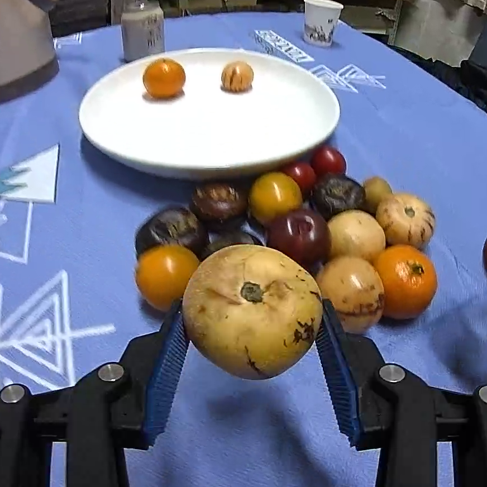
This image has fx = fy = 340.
Q: If you sort the small striped fruit seen at x=237, y=77 and the paper cup by negative x ascending, which is at index 0, the small striped fruit seen at x=237, y=77 or the paper cup?
a: the small striped fruit
b: the paper cup
A: b
Q: Camera's view: is leftward or rightward the way to push the paper cup so it ends up touching the small striped fruit seen at x=237, y=77?
a: leftward
b: rightward
A: a
